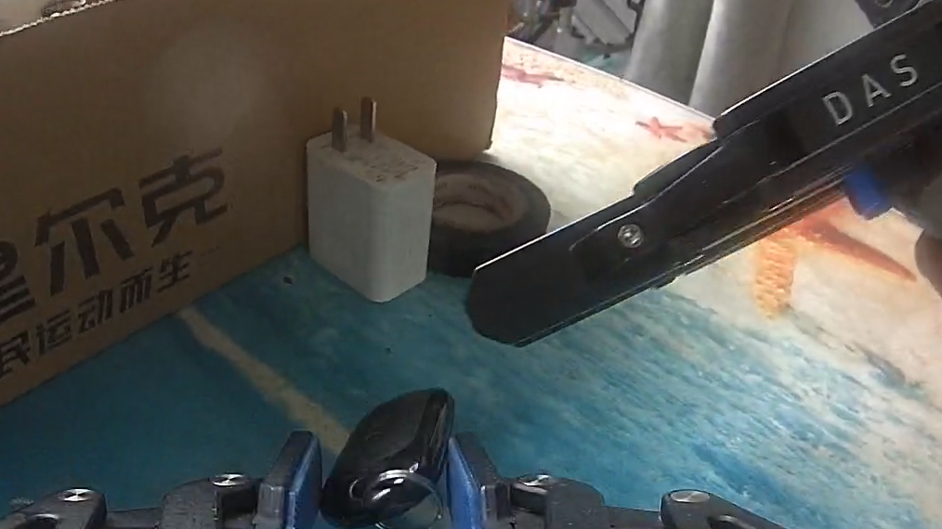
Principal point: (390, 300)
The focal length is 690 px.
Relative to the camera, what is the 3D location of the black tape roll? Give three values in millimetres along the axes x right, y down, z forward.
35, -24, 250
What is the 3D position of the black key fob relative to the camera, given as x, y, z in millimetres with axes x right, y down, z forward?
0, 35, 136
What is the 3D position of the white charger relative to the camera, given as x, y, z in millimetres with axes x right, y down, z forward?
-6, -22, 213
